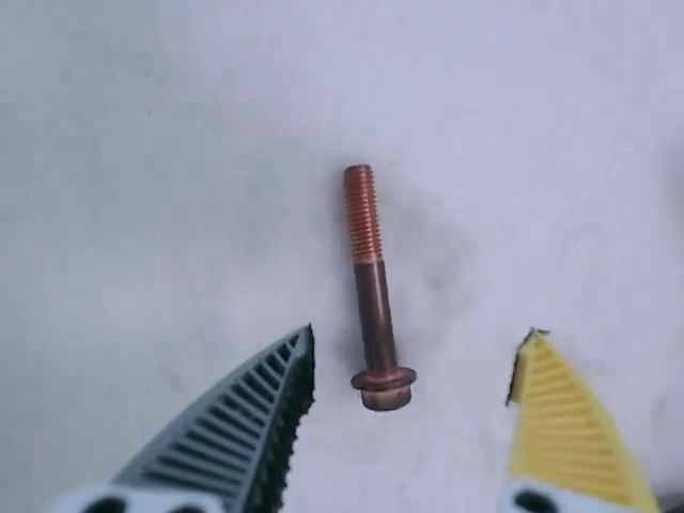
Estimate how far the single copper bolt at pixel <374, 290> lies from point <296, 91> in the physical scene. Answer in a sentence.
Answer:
The segment joining point <296, 91> and the single copper bolt at pixel <374, 290> has a length of 6.7 centimeters.
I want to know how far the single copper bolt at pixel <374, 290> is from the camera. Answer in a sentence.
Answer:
In this image, the depth of the single copper bolt at pixel <374, 290> is roughly 14.8 centimeters.
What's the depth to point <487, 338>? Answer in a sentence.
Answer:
The picture puts point <487, 338> at a depth of 16.2 centimeters.
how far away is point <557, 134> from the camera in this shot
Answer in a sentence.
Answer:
The distance from the camera to point <557, 134> is 15.9 centimeters.
